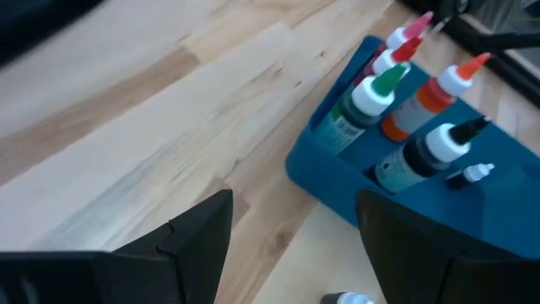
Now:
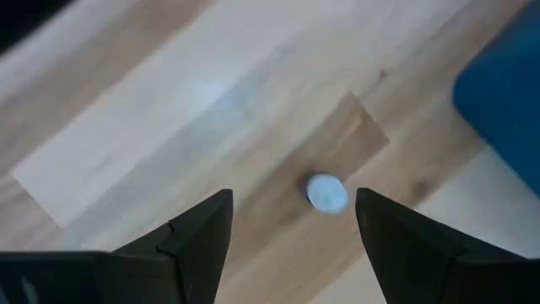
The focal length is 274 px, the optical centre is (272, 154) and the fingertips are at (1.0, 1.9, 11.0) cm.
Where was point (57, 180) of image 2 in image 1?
out of view
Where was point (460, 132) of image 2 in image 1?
[296, 195]
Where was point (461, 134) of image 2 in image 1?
[298, 197]
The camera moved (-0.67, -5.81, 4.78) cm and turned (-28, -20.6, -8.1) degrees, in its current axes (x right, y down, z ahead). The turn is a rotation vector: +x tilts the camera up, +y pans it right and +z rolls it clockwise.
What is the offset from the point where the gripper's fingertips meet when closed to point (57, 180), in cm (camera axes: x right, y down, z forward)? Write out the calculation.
Same point in image 1: out of view, so can't triangulate
Depth ≈ 16.0 cm
Right of the camera = (x - centre x) × depth / focal length = (57 - 272) × 16.0 / 274 = -12.6 cm
Down from the camera = (y - centre y) × depth / focal length = (180 - 154) × 16.0 / 274 = 1.5 cm
From the fingertips = (right, down, depth) - fingertips = (-12.6, 1.5, 16.0) - (1.0, 1.9, 11.0) = (-13.6, -0.4, 5.0) cm
Between the fingers? no
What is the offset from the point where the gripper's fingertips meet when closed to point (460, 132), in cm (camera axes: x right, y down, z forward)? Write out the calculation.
Same point in image 1: (296, 195)
Lens distortion: small
Corrected for the turn = (296, 195) rotated by (28, 20.6, 8.1) degrees = (412, 65)
Shift in y = 65 - 132 = -67 px
Pixels from centre = 65 - 154 = -89 px
Depth = (focal length × move down - pixels from centre × move ahead) / shift = (274 × (-5.81) - (-89) × 4.78) / (-67) = (-1591.94 - (-425.42)) / (-67) = -1166.52 / (-67) = 17.4 cm
Right of the camera = (x - centre x) × depth / focal length = (460 - 272) × 17.4 / 274 = 11.9 cm
Down from the camera = (y - centre y) × depth / focal length = (132 - 154) × 17.4 / 274 = -1.4 cm
From the fingertips = (right, down, depth) - fingertips = (11.9, -1.4, 17.4) - (1.0, 1.9, 11.0) = (10.9, -3.3, 6.4) cm
Between the fingers? no
